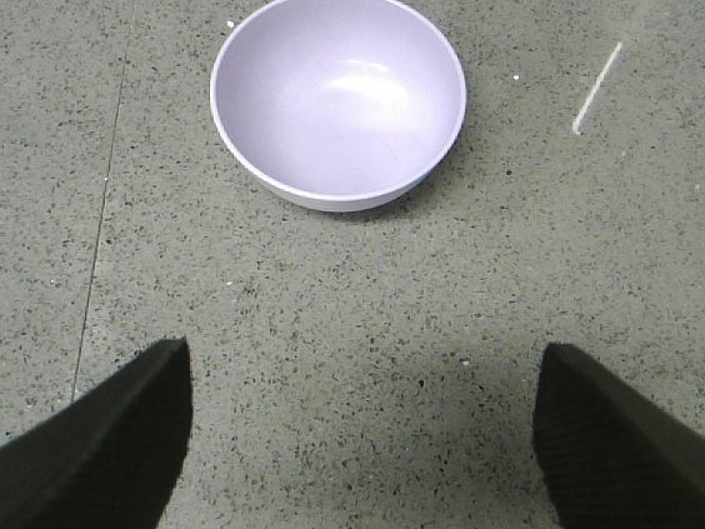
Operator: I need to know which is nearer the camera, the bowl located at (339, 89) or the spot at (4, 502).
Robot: the spot at (4, 502)
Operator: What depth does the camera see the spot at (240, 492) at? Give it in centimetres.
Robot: approx. 30.5 centimetres
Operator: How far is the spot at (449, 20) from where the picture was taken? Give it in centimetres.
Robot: approx. 41.1 centimetres
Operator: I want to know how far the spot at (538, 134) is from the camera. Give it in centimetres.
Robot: approx. 38.1 centimetres
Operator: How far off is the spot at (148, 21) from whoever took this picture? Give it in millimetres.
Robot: approx. 404 millimetres
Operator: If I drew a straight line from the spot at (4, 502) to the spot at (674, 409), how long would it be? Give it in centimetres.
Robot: approx. 32.9 centimetres
